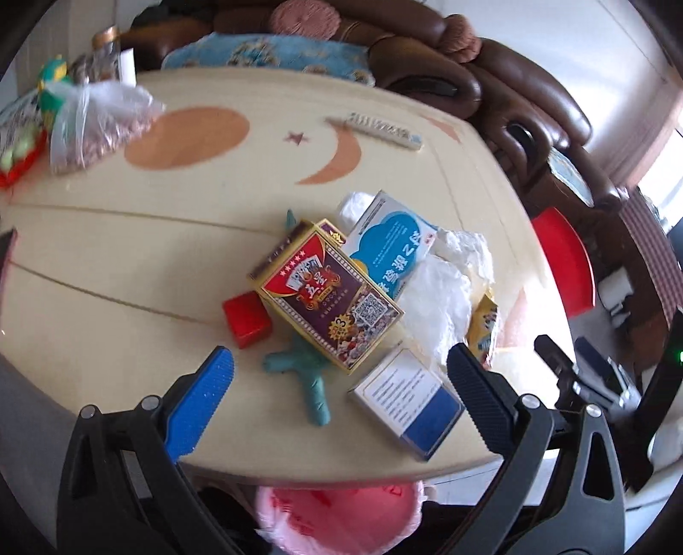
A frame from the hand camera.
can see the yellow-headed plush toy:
0
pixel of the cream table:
[128, 265]
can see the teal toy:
1
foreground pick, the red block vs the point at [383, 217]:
red block
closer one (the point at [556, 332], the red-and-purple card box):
red-and-purple card box
